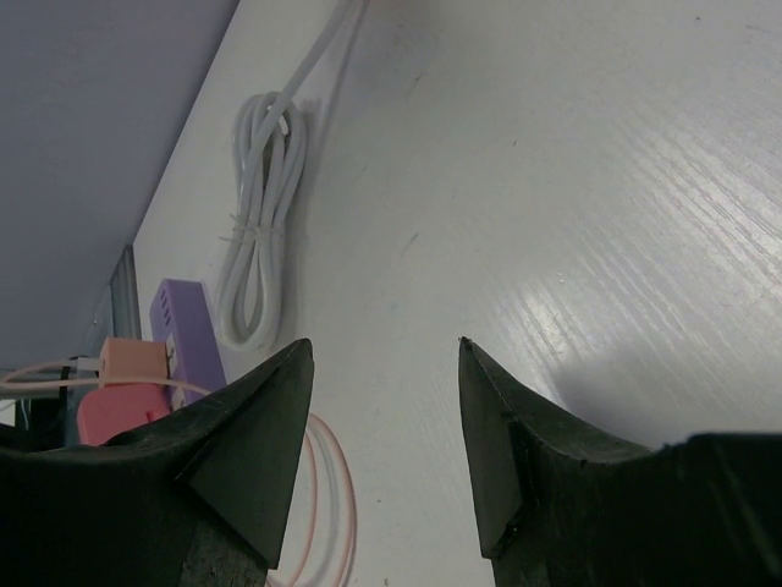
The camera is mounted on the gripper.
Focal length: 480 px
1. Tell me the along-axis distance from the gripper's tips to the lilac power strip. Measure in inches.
5.9 inches
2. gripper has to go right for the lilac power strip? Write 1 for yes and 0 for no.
0
